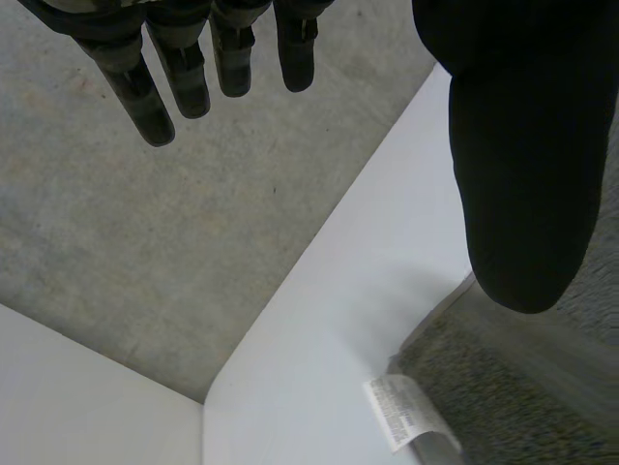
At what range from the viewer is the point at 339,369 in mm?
377

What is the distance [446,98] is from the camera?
1.759ft

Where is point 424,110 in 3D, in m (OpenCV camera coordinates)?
(0.173, -0.190, 0.575)

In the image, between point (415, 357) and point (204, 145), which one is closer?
point (415, 357)

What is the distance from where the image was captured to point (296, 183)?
61.9cm

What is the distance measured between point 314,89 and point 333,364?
424 millimetres

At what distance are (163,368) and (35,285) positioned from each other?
0.225 metres

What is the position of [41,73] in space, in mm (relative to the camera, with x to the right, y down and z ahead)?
(-363, -219, 506)

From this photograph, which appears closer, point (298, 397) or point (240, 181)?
point (298, 397)

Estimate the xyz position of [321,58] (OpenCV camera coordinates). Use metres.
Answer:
(0.018, -0.281, 0.600)

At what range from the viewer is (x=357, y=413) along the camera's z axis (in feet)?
1.057

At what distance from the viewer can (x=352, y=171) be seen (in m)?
0.640

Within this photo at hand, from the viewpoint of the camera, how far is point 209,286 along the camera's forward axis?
60.8cm

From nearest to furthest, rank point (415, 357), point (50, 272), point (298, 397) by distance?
point (415, 357)
point (298, 397)
point (50, 272)

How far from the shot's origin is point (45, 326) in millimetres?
546

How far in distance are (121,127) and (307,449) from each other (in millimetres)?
483

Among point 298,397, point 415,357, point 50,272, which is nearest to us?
point 415,357

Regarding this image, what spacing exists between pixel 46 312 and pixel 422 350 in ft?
1.762

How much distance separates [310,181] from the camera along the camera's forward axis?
2.051 ft

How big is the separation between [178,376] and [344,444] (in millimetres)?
392

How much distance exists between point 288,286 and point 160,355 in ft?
0.767

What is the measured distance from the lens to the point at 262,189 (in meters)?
0.607
